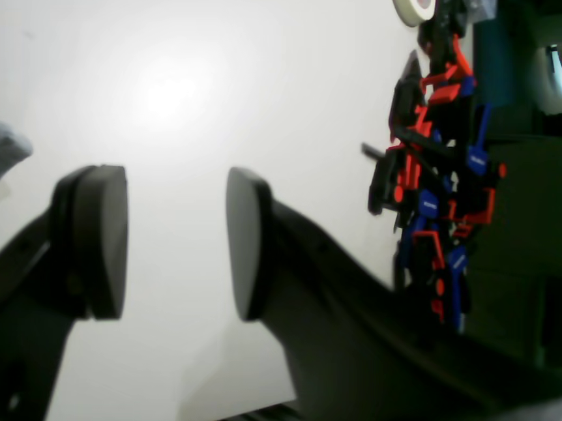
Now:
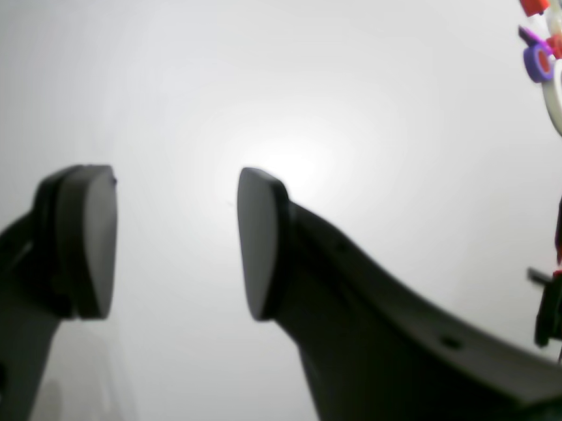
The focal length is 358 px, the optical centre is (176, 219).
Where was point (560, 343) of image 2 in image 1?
[394, 212]
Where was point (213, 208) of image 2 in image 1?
[4, 29]
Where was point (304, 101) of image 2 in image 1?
out of view
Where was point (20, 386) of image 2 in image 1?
on the gripper
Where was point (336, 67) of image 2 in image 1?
out of view
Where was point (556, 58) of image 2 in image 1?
out of view
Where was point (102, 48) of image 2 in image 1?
out of view
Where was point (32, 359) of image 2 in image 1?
on the gripper
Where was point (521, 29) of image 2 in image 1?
out of view
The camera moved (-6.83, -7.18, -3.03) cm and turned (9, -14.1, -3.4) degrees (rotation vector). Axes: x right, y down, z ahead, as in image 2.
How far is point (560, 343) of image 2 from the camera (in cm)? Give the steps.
Match in image 1: (394, 212)
Lens distortion: too large to triangulate
Depth by eye ≈ 43.2 cm
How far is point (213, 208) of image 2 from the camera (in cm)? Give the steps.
Match in image 1: (4, 29)
Lens distortion: small
With the camera's turn undone = (4, 29) rotated by (-9, 14.1, 3.4) degrees = (118, 101)
Disparity in y = 101 - 208 = -107 px
Pixels from centre = 101 - 219 = -118 px
Depth = (focal length × move down - pixels from centre × move ahead) / disparity = (358 × (-7.18) - (-118) × (-3.03)) / (-107) = (-2570.44 - 357.54) / (-107) = -2927.98 / (-107) = 27.4 cm
